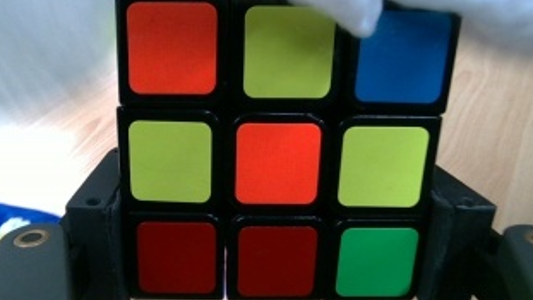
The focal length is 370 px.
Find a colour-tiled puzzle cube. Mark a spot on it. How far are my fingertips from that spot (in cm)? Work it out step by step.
Where the fingertips would meet: at (253, 167), depth ≈ 11.2 cm
Colour-tiled puzzle cube: at (281, 138), depth ≈ 7.2 cm
Forward = object depth - fingertip depth = 7.2 - 11.2 = -4.0 cm
Right of the fingertips ≈ 0.2 cm
Down from the fingertips ≈ -0.6 cm
Straight-line distance = √(forward² + right² + down²) = √((-4.0)² + 0.2² + (-0.6)²) = 4.0 cm
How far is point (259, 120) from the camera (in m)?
0.072
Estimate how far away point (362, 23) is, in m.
0.065
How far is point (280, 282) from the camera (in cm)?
8.0
